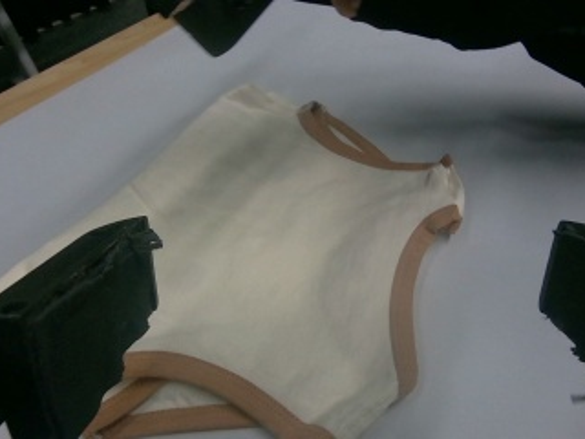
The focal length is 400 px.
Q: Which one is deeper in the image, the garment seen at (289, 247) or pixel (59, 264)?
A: the garment seen at (289, 247)
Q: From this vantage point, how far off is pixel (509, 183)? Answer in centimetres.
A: 28.8 cm
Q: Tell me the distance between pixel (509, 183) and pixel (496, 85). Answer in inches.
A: 6.0 in
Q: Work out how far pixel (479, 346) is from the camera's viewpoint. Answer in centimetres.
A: 20.2 cm
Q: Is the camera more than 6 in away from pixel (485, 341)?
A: yes
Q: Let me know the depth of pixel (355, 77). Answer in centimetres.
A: 40.5 cm
